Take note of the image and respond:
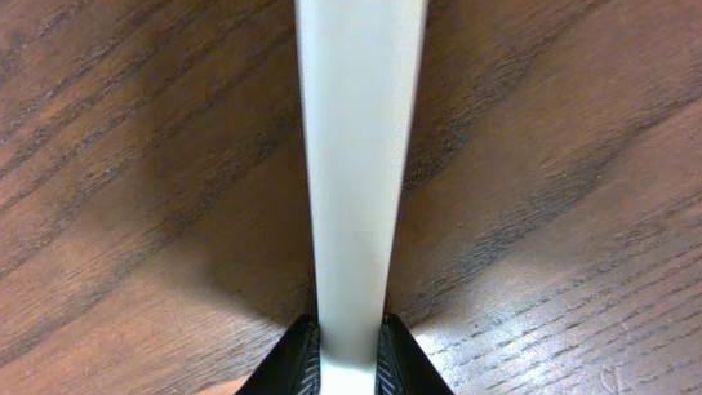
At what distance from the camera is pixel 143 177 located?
3.55 inches

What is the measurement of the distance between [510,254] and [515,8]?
0.050 meters

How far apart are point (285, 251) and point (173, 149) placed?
0.033 m

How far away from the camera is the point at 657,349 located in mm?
97

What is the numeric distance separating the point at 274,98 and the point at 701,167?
0.282ft

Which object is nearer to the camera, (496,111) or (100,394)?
(496,111)

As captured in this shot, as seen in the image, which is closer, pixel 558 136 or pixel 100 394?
pixel 558 136

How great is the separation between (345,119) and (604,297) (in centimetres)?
6.9

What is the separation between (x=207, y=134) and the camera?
0.284 ft

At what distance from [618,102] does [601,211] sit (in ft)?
0.073

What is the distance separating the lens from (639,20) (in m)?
0.075

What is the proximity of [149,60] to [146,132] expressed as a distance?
0.58 inches

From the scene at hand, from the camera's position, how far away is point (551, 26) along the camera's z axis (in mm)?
76

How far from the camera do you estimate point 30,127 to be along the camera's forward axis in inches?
3.46

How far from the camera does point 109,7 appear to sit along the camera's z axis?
0.079 m

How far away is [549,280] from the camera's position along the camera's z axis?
3.64 inches

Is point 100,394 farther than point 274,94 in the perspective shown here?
Yes

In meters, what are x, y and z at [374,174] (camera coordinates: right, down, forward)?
(0.005, -0.005, 0.085)

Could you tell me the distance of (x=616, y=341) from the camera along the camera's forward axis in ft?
0.316

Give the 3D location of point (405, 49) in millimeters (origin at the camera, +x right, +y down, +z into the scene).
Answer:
(10, -28, 78)

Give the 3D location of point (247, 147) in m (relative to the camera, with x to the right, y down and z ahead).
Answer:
(-0.022, -0.010, 0.087)
